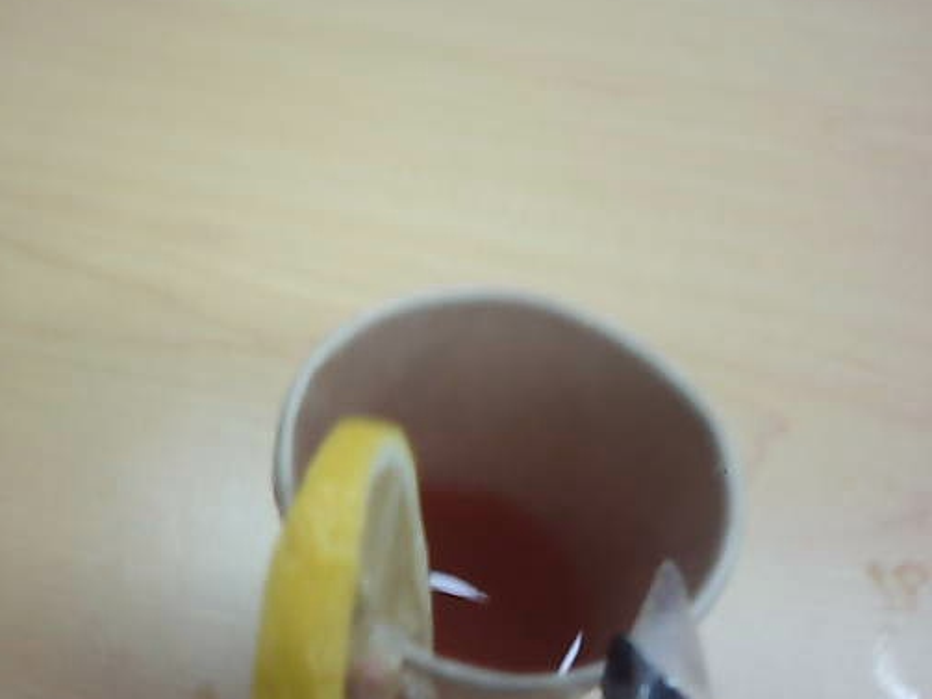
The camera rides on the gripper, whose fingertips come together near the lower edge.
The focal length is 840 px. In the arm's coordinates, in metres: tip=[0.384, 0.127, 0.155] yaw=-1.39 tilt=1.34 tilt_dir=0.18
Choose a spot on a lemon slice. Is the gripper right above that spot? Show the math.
Lemon slice: at (334, 596)
Going straight down, the gripper lands at: (272, 667)
Error right in the image ≈ 0.007 m
Error up in the image ≈ 0.004 m
Image right, in the arm's axes = (cos(yaw), sin(yaw)) = (cos(-1.39), sin(-1.39)) = (0.180, -0.984)
Image up, in the arm's axes = (-sin(yaw), cos(yaw)) = (0.984, 0.180)
Move = error right × image right + error up × image up = 0.007 × (0.180, -0.984) + 0.004 × (0.984, 0.180) = (0.005, -0.006) m
New position = tip + move = (0.384, 0.127) + (0.005, -0.006) = (0.389, 0.121) m
Distance to move = √(0.005² + (-0.006)²) = 0.008 m
Lined up (within 0.02 m)? 0.008 < 0.02, so yes
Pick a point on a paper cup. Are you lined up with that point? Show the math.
Paper cup: at (508, 490)
Going straight down, the gripper lands at: (272, 667)
Error right in the image ≈ 0.044 m
Error up in the image ≈ 0.072 m
Image right, in the arm's axes = (cos(yaw), sin(yaw)) = (cos(-1.39), sin(-1.39)) = (0.180, -0.984)
Image up, in the arm's axes = (-sin(yaw), cos(yaw)) = (0.984, 0.180)
Move = error right × image right + error up × image up = 0.044 × (0.180, -0.984) + 0.072 × (0.984, 0.180) = (0.079, -0.030) m
New position = tip + move = (0.384, 0.127) + (0.079, -0.030) = (0.463, 0.097) m
Distance to move = √(0.079² + (-0.030)²) = 0.085 m
Lined up (within 0.02 m)? 0.085 ≥ 0.02, so no
